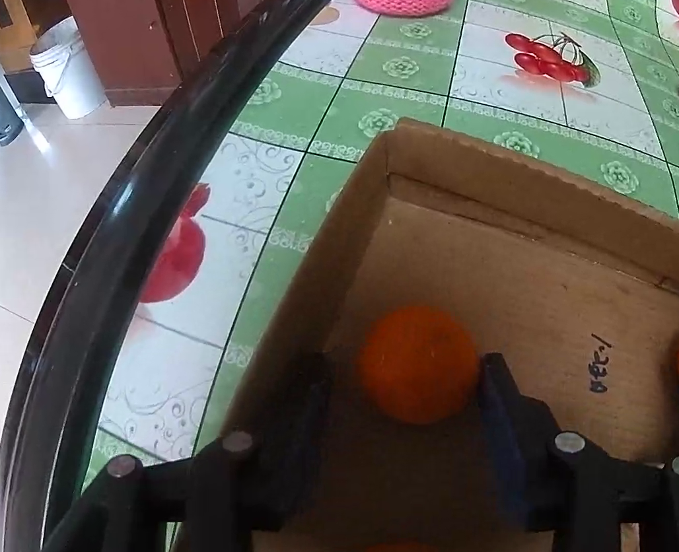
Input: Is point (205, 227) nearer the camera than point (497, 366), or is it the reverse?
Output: point (497, 366)
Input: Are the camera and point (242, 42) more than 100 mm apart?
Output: yes
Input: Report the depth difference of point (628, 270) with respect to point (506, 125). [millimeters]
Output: -47 mm
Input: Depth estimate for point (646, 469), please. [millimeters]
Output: 62 mm
